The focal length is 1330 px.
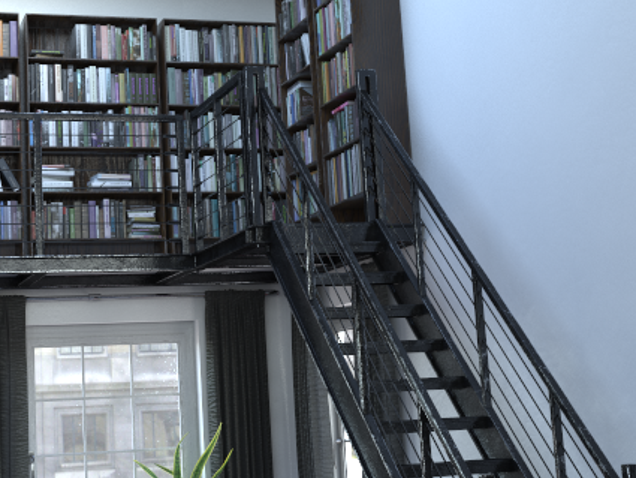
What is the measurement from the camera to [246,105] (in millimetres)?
6780

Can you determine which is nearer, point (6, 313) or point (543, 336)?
point (543, 336)

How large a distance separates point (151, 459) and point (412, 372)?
3803 millimetres

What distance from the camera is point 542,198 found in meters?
5.89

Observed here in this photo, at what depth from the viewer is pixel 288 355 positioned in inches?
348

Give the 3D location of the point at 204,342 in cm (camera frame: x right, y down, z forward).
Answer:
(-74, 67, 865)

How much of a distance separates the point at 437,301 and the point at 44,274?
2.32 meters

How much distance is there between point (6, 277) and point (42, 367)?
0.64 m

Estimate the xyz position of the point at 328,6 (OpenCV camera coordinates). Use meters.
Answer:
(0.06, -1.31, 7.47)

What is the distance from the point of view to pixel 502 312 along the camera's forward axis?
563 cm

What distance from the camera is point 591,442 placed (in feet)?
16.6

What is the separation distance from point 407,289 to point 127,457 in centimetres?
283

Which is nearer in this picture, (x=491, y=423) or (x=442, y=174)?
(x=491, y=423)

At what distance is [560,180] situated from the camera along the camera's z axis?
18.9 feet

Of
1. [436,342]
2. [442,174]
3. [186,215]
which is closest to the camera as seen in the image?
[436,342]

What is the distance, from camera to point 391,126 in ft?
23.3

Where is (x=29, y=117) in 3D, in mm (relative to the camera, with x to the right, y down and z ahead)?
(-1656, -693, 7487)

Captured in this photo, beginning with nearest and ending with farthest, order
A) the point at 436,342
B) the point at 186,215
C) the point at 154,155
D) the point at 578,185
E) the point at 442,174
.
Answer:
1. the point at 578,185
2. the point at 436,342
3. the point at 442,174
4. the point at 186,215
5. the point at 154,155

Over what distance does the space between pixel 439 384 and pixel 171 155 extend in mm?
2561

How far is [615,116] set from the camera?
5.35 metres

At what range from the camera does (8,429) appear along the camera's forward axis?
8.05m

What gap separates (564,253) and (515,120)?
72cm
